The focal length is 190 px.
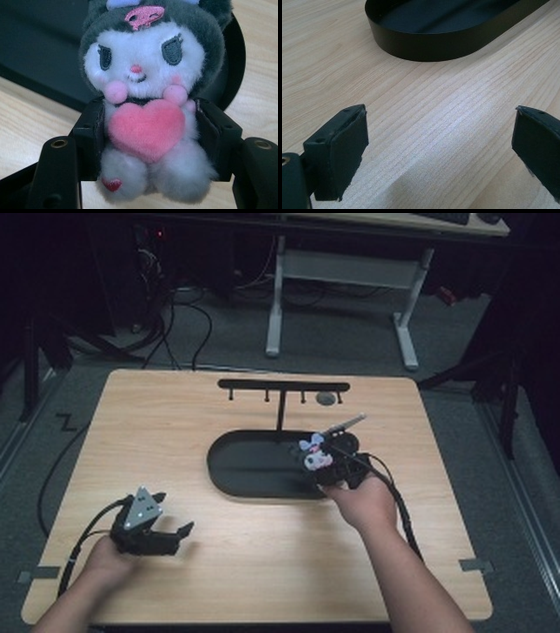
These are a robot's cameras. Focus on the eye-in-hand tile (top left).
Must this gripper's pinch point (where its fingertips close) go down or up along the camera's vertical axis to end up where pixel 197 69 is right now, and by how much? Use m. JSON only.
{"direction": "up", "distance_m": 0.020}

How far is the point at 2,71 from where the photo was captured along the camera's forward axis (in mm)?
188

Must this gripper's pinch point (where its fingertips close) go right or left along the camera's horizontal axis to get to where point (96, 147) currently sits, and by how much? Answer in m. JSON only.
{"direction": "left", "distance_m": 0.022}

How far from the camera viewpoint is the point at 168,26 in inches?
2.85

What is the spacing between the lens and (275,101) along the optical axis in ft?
0.630

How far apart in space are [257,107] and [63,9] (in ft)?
0.739

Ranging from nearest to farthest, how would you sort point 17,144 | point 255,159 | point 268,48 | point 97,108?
point 255,159 → point 97,108 → point 17,144 → point 268,48

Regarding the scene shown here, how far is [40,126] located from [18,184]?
0.137 m

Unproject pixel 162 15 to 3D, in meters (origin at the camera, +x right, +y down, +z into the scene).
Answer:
(0.009, -0.035, 0.073)

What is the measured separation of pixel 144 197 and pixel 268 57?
189 mm

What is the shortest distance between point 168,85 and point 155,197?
137 millimetres

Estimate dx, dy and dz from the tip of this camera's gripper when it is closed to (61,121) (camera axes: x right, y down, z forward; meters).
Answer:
(-0.082, 0.010, 0.073)

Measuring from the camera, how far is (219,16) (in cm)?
8.2

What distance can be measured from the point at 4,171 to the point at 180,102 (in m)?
0.188

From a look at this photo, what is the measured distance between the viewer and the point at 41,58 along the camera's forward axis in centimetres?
19.1

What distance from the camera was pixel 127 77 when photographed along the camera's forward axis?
0.077m

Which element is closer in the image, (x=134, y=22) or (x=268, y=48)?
(x=134, y=22)

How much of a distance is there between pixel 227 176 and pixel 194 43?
5.4 centimetres

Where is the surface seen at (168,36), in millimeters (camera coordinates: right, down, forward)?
(11, -26, 72)

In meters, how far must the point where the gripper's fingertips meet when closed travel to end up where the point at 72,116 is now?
0.103

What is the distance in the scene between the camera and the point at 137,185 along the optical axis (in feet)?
0.224

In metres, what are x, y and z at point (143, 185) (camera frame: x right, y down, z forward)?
(0.002, 0.030, 0.070)

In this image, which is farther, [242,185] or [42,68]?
[42,68]

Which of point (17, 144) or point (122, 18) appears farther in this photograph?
point (17, 144)

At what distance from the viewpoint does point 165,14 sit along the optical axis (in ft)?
0.240

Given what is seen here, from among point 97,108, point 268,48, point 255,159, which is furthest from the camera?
point 268,48

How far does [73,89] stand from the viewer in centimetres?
18.8
